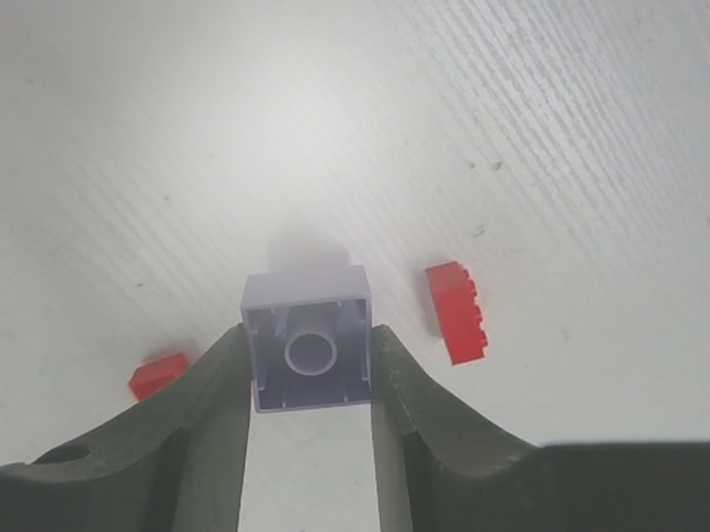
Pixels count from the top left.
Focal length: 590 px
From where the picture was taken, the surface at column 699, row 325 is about 17.9 cm away.
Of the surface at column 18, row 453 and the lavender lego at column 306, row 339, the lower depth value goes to the lavender lego at column 306, row 339.
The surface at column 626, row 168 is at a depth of 16.1 cm.
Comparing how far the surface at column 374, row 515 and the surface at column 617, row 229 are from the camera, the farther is the surface at column 374, row 515.
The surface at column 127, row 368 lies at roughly 17.9 cm from the camera.
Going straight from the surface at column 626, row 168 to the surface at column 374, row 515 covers 13.7 cm.
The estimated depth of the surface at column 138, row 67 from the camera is 14.7 cm.
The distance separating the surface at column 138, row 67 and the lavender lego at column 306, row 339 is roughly 8.1 cm.
